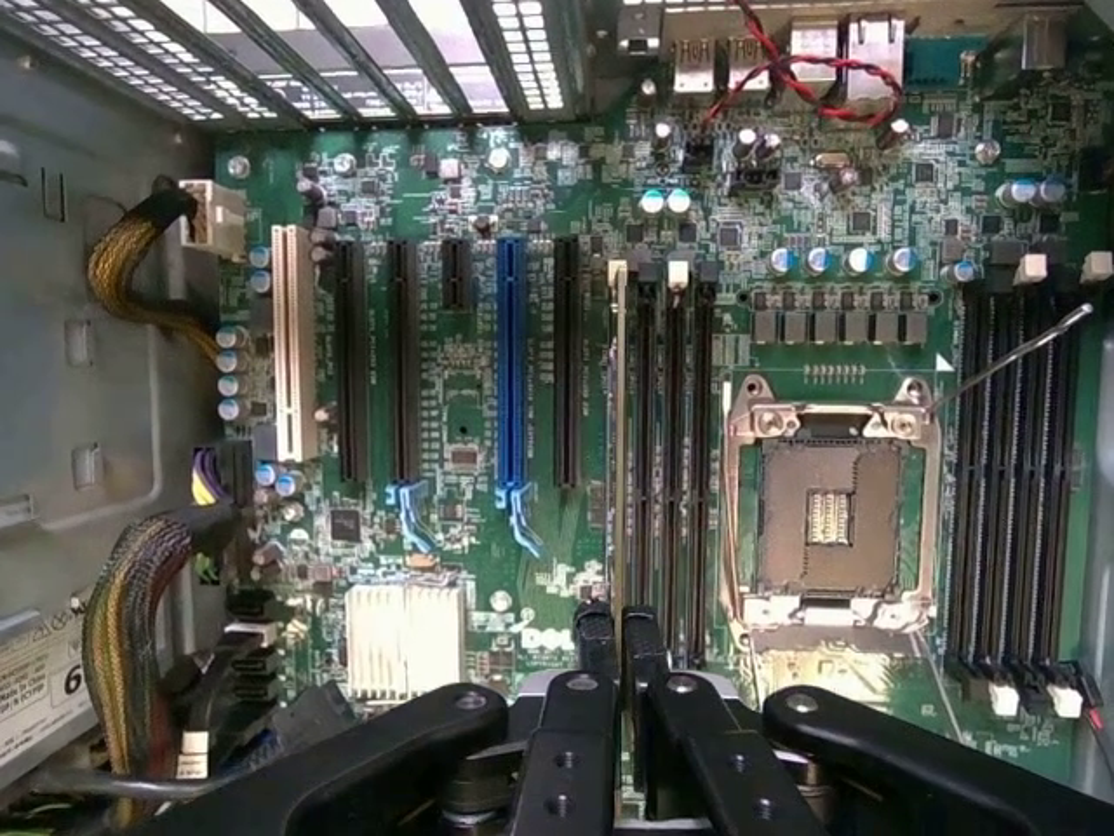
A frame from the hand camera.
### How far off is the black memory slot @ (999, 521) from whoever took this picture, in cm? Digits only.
24.0

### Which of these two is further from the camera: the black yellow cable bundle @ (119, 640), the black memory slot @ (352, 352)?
black memory slot

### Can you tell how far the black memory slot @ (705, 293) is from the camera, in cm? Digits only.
23.7

